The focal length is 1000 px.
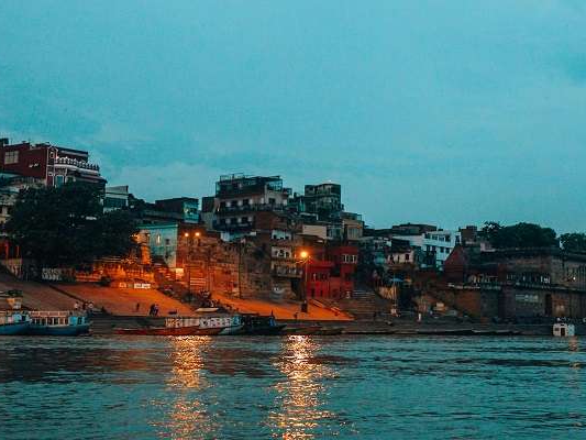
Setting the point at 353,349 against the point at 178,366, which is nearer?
the point at 178,366

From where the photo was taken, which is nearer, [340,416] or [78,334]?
[340,416]

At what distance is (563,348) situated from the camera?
7113 cm

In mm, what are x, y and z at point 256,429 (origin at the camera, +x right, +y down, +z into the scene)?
(-823, 4756, 22702)

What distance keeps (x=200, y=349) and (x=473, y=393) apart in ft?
82.0

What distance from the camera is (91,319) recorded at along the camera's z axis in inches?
2849

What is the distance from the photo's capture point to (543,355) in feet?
190

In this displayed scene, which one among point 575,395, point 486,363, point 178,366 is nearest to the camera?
point 575,395

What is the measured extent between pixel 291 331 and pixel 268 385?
46.3 metres

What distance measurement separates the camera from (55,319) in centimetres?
6676

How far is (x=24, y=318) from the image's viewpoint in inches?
2623

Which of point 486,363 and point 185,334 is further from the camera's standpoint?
point 185,334

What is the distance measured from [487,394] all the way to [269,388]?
697cm

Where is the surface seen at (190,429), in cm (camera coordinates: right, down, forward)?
(-230, 471, 2252)

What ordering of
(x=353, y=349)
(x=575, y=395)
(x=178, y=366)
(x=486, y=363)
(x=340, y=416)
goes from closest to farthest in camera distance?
(x=340, y=416) → (x=575, y=395) → (x=178, y=366) → (x=486, y=363) → (x=353, y=349)

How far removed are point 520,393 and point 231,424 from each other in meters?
12.6

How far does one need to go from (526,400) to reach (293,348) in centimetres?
2873

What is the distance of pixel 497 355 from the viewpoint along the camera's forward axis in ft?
185

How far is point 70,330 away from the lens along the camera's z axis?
66.2m

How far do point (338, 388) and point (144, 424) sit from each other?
10408 mm

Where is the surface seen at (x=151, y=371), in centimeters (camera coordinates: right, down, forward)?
(-529, 564, 3741)

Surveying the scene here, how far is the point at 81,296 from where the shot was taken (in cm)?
7954

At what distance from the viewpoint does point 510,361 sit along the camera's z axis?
5084 cm
